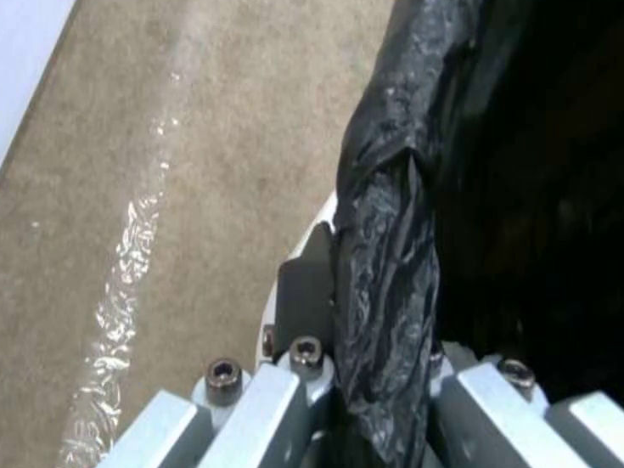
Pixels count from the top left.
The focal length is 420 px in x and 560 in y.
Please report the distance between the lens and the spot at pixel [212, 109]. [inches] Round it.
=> The camera is 22 in from the spot at pixel [212, 109].
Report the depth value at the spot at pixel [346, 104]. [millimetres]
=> 622 mm, roughly.
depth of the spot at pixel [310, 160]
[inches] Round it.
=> It's 22 in away.
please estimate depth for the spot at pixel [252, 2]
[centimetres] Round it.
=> Depth: 67 cm.
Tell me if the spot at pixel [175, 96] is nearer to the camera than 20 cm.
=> nope
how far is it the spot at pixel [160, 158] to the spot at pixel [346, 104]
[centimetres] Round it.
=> About 27 cm apart.
